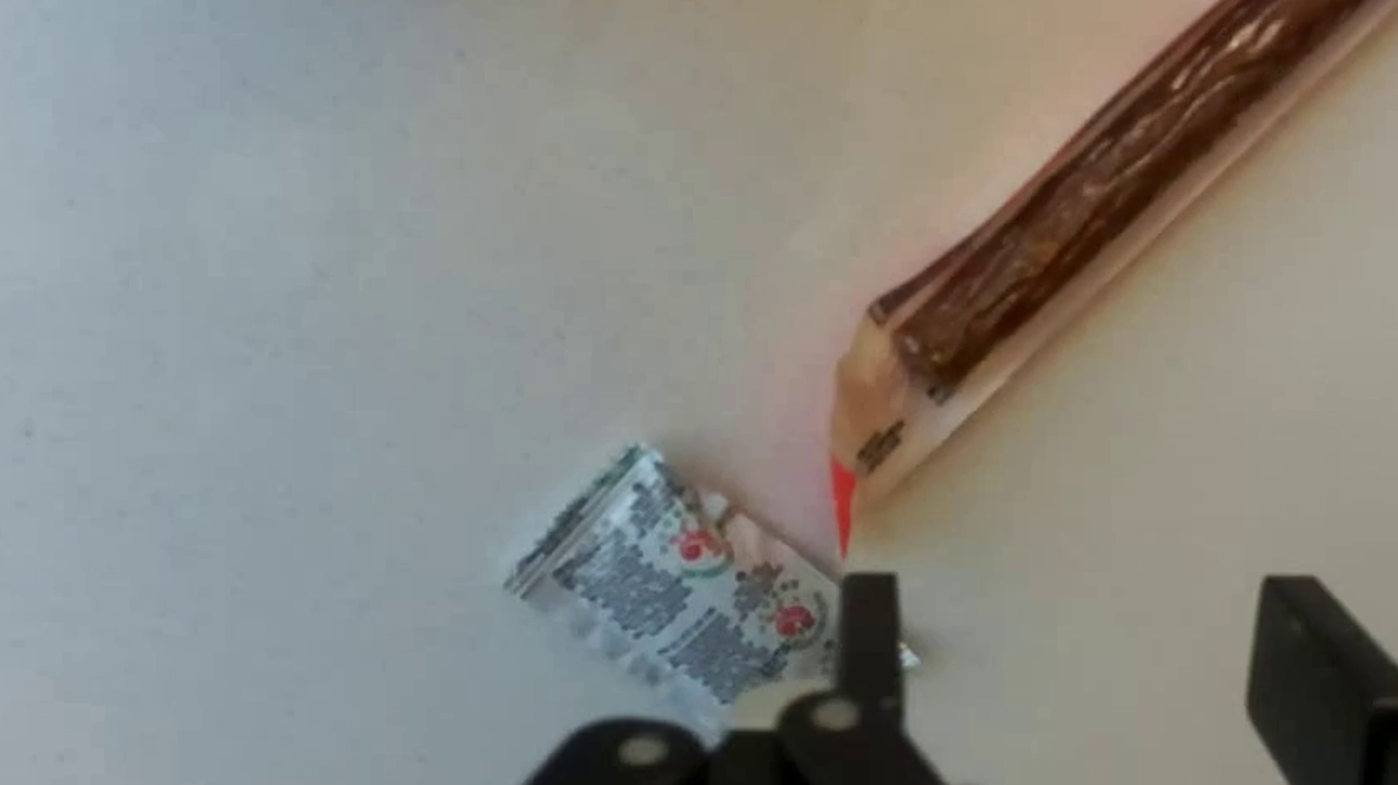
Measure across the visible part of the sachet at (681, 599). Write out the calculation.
True size ~ 3.8 cm
Opposite edges: (627, 674), (746, 511)
Apparent size = sqrt((746 - 627)**2 + (674 - 511)**2) = 202 px
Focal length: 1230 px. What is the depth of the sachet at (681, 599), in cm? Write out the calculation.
Distance from the camera = focal length * true size / apparent size = 1230 * 3.8 / 202 = 23.1 cm
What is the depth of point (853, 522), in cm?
23.7
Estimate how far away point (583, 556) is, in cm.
22.0
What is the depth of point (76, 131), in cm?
17.4
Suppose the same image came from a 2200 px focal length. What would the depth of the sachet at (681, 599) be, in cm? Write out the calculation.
Distance from the camera = focal length * true size / apparent size = 2200 * 3.8 / 202 = 41.4 cm
